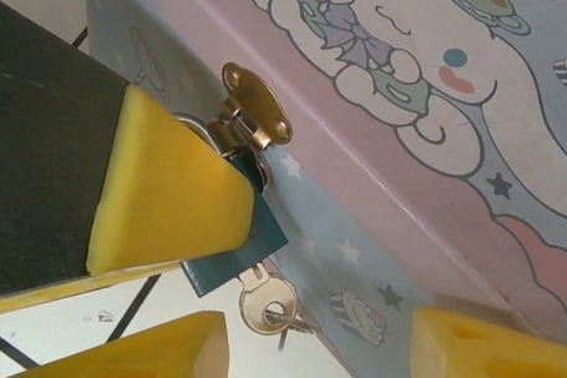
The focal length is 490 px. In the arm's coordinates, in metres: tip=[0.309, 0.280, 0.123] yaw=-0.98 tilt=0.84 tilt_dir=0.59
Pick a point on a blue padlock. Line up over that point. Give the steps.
Blue padlock: pixel (237, 255)
Spot straight below the gripper: (318, 342)
Gap right in the picture ≈ -0.018 m
Gap up in the picture ≈ 0.018 m
Picture right, in the arm's axes = (cos(yaw), sin(yaw)) = (cos(-0.98), sin(-0.98)) = (0.557, -0.830)
Picture up, in the arm's axes = (-sin(yaw), cos(yaw)) = (0.830, 0.557)
Move = gap right × picture right + gap up × picture up = -0.018 × (0.557, -0.830) + 0.018 × (0.830, 0.557) = (0.005, 0.025) m
New position = tip + move = (0.309, 0.280) + (0.005, 0.025) = (0.314, 0.305) m
Distance to move = √(0.005² + 0.025²) = 0.025 m
Lined up to begin with (within 0.02 m)? 0.025 ≥ 0.02, so no
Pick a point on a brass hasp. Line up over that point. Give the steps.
Brass hasp: pixel (248, 106)
Spot straight below the gripper: (318, 342)
Gap right in the picture ≈ -0.015 m
Gap up in the picture ≈ 0.050 m
Picture right, in the arm's axes = (cos(yaw), sin(yaw)) = (cos(-0.98), sin(-0.98)) = (0.557, -0.830)
Picture up, in the arm's axes = (-sin(yaw), cos(yaw)) = (0.830, 0.557)
Move = gap right × picture right + gap up × picture up = -0.015 × (0.557, -0.830) + 0.050 × (0.830, 0.557) = (0.033, 0.040) m
New position = tip + move = (0.309, 0.280) + (0.033, 0.040) = (0.342, 0.320) m
Distance to move = √(0.033² + 0.040²) = 0.052 m
Lined up to begin with (within 0.02 m)? 0.052 ≥ 0.02, so no
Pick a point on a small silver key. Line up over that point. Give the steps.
Small silver key: pixel (267, 301)
Spot straight below the gripper: (318, 342)
Gap right in the picture ≈ -0.011 m
Gap up in the picture ≈ 0.009 m
Picture right, in the arm's axes = (cos(yaw), sin(yaw)) = (cos(-0.98), sin(-0.98)) = (0.557, -0.830)
Picture up, in the arm's axes = (-sin(yaw), cos(yaw)) = (0.830, 0.557)
Move = gap right × picture right + gap up × picture up = -0.011 × (0.557, -0.830) + 0.009 × (0.830, 0.557) = (0.001, 0.014) m
New position = tip + move = (0.309, 0.280) + (0.001, 0.014) = (0.310, 0.294) m
Distance to move = √(0.001² + 0.014²) = 0.014 m
Lined up to begin with (within 0.02 m)? 0.014 < 0.02, so yes
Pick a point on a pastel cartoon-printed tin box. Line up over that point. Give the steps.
Pastel cartoon-printed tin box: pixel (433, 86)
Spot straight below the gripper: (318, 342)
Gap right in the picture ≈ 0.028 m
Gap up in the picture ≈ 0.052 m
Picture right, in the arm's axes = (cos(yaw), sin(yaw)) = (cos(-0.98), sin(-0.98)) = (0.557, -0.830)
Picture up, in the arm's axes = (-sin(yaw), cos(yaw)) = (0.830, 0.557)
Move = gap right × picture right + gap up × picture up = 0.028 × (0.557, -0.830) + 0.052 × (0.830, 0.557) = (0.059, 0.006) m
New position = tip + move = (0.309, 0.280) + (0.059, 0.006) = (0.368, 0.286) m
Distance to move = √(0.059² + 0.006²) = 0.059 m
Lined up to begin with (within 0.02 m)? 0.059 ≥ 0.02, so no
